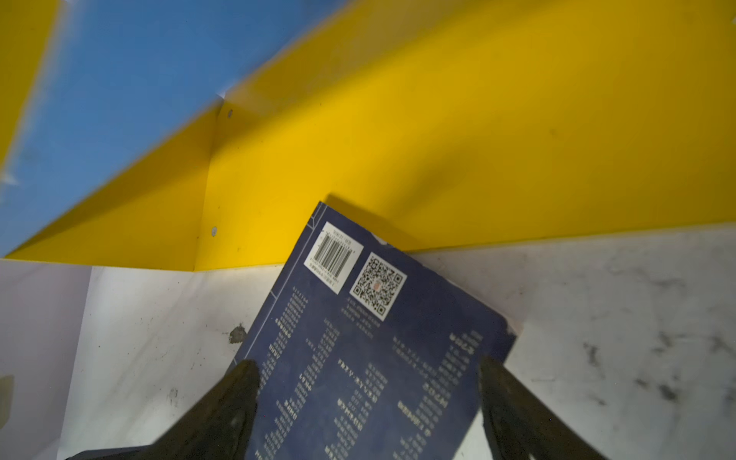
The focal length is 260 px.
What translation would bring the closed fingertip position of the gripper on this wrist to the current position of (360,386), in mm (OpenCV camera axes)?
(0, 27, 37)

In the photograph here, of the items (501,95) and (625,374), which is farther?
(501,95)

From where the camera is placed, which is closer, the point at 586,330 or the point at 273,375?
the point at 586,330

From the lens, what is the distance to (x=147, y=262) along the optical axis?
24.1 centimetres

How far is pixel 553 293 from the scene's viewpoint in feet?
0.376

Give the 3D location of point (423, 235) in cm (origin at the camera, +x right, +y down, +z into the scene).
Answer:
(3.4, 0.6, 14.5)

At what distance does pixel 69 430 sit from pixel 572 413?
692 mm

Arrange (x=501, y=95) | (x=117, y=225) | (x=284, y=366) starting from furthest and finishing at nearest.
(x=117, y=225)
(x=284, y=366)
(x=501, y=95)

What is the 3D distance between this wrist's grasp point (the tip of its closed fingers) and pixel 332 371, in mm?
54

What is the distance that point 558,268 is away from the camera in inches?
4.54

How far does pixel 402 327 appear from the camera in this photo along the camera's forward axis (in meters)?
0.129

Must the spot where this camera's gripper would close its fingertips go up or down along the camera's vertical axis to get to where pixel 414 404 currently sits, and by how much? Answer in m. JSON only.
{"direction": "down", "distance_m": 0.027}

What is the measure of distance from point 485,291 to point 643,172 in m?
0.075

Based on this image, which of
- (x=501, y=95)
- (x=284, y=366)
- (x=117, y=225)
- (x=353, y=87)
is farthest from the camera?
(x=117, y=225)

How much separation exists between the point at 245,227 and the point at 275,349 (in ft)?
0.380

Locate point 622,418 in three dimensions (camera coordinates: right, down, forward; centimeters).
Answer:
(9.7, 6.8, 9.6)

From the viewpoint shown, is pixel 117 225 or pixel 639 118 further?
pixel 117 225

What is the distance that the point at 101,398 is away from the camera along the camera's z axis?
375 mm

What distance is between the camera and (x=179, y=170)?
271 mm

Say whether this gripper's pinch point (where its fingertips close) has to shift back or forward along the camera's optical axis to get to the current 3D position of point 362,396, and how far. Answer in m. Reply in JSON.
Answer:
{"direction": "forward", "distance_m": 0.035}

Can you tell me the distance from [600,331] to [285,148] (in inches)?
8.89

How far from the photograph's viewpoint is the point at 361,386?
0.131 m

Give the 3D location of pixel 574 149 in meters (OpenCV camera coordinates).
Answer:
(0.091, -0.030, 0.111)

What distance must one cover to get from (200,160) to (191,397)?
23.0cm

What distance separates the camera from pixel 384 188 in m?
0.163

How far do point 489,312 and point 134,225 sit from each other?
293 millimetres

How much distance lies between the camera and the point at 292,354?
0.507ft
